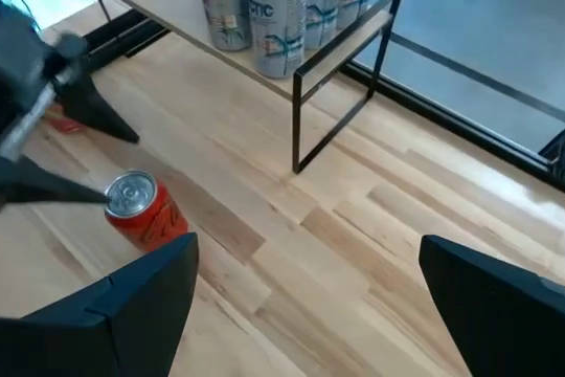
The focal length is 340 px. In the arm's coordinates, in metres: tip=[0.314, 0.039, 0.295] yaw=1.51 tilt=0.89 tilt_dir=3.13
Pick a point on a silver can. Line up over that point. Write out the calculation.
Silver can: at (322, 25)
Spot straight below the gripper: (311, 347)
Error right in the picture: about 0.022 m
Error up in the picture: about 0.309 m
Picture right, in the arm's axes = (cos(yaw), sin(yaw)) = (cos(1.51), sin(1.51)) = (0.061, 0.998)
Picture up, in the arm's axes = (-sin(yaw), cos(yaw)) = (-0.998, 0.061)
Move = error right * picture right + error up * picture up = 0.022 * (0.061, 0.998) + 0.309 * (-0.998, 0.061) = (-0.307, 0.041) m
Target = tip + move = (0.314, 0.039) + (-0.307, 0.041) = (0.007, 0.080) m
Distance to move = sqrt((-0.307)^2 + 0.041^2) = 0.310 m
Lined up already (within 0.02 m)? 0.310 >= 0.02, so no
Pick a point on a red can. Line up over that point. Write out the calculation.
Red can: at (143, 214)
Spot straight below the gripper: (311, 347)
Error right in the picture: about -0.160 m
Error up in the picture: about 0.106 m
Picture right, in the arm's axes = (cos(yaw), sin(yaw)) = (cos(1.51), sin(1.51)) = (0.061, 0.998)
Picture up, in the arm's axes = (-sin(yaw), cos(yaw)) = (-0.998, 0.061)
Move = error right * picture right + error up * picture up = -0.160 * (0.061, 0.998) + 0.106 * (-0.998, 0.061) = (-0.116, -0.153) m
Target = tip + move = (0.314, 0.039) + (-0.116, -0.153) = (0.198, -0.114) m
Distance to move = sqrt((-0.116)^2 + (-0.153)^2) = 0.192 m
Lined up already (within 0.02 m)? 0.192 >= 0.02, so no
